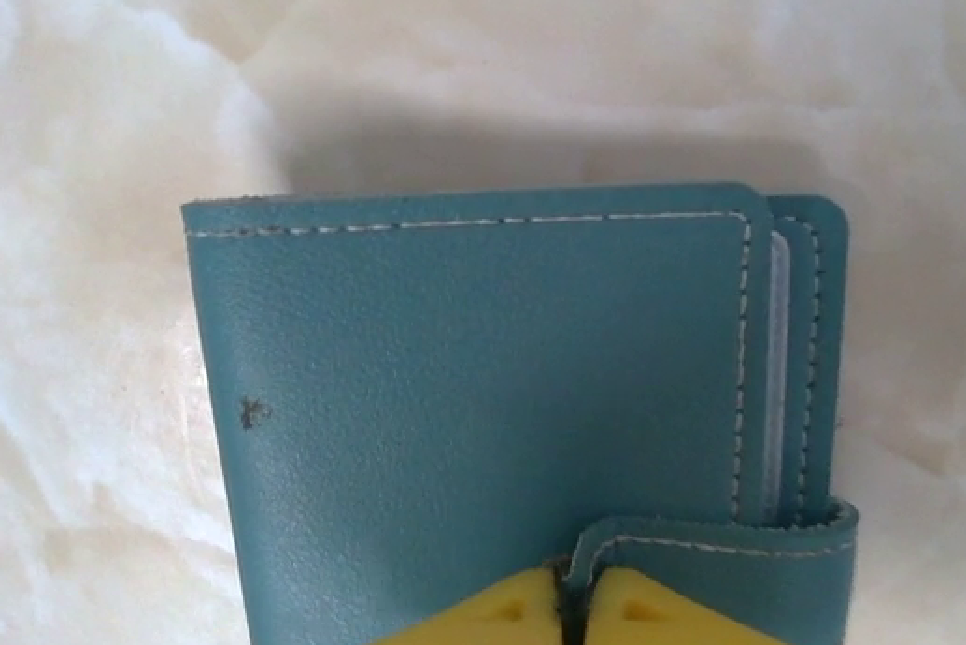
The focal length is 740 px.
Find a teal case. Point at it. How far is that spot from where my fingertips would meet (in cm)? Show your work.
Where the fingertips would meet: at (577, 611), depth ≈ 9.3 cm
Teal case: at (469, 389), depth ≈ 8.8 cm
Forward = object depth - fingertip depth = 8.8 - 9.3 = -0.5 cm
Right of the fingertips ≈ -1.3 cm
Down from the fingertips ≈ -2.9 cm
Distance = sqrt(forward^2 + right^2 + down^2) = sqrt((-0.5)^2 + (-1.3)^2 + (-2.9)^2) = 3.2 cm
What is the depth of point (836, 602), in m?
0.096
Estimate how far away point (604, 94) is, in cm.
9.3
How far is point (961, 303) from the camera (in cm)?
9.7
